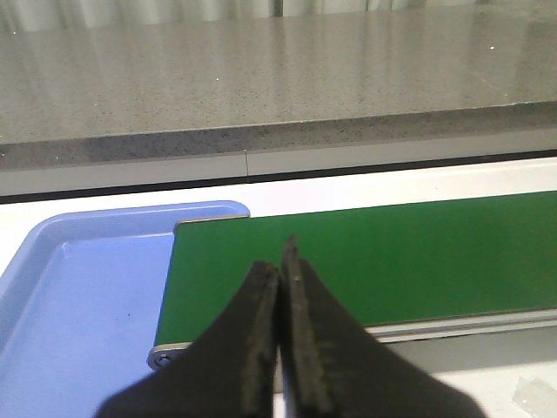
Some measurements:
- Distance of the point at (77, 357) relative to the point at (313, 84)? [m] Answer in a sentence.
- The distance separating the point at (313, 84) and the point at (77, 357) is roughly 0.506 metres.
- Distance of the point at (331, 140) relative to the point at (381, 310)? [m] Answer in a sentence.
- The distance separating the point at (381, 310) and the point at (331, 140) is roughly 0.306 metres.
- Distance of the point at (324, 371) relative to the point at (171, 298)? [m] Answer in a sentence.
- The distance separating the point at (171, 298) and the point at (324, 371) is roughly 0.319 metres.
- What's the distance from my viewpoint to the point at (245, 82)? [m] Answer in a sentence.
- The range from the camera to the point at (245, 82) is 0.722 metres.
